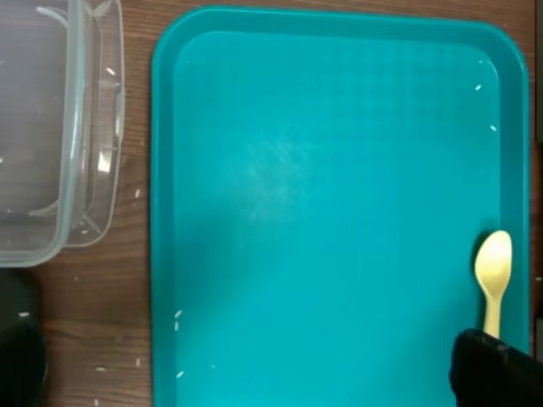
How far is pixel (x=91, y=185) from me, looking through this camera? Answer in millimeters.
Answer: Around 297 mm.
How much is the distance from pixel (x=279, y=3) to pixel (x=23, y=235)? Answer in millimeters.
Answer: Close to 257 mm.
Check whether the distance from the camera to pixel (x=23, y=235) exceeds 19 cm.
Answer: yes
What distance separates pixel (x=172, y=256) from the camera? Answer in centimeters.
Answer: The depth is 31.2 cm.
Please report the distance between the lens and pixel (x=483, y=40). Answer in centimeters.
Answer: The depth is 35.7 cm.
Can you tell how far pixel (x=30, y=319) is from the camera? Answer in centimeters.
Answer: 29.2 cm.
